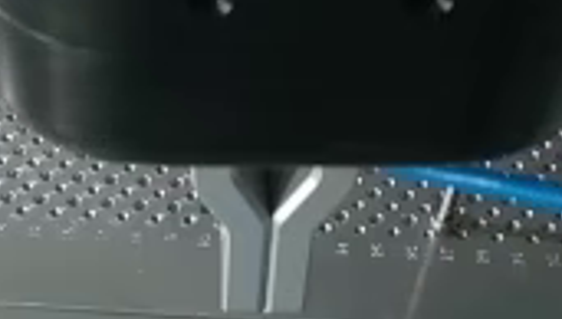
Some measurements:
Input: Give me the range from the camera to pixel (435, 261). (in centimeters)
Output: Pixel (435, 261) sits about 58.0 cm away.
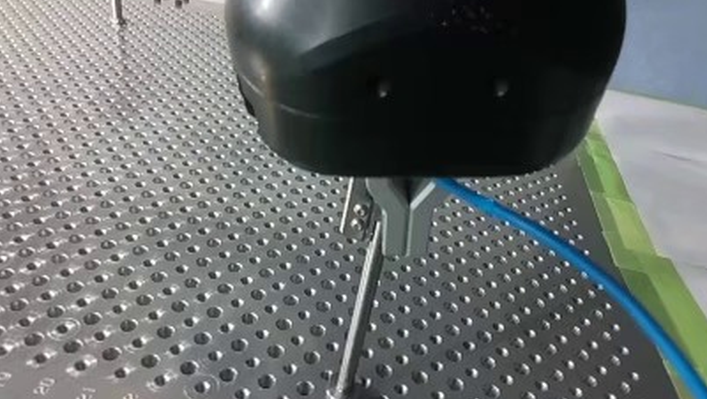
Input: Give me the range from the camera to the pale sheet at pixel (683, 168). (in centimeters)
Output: The pale sheet at pixel (683, 168) sits about 59.9 cm away.
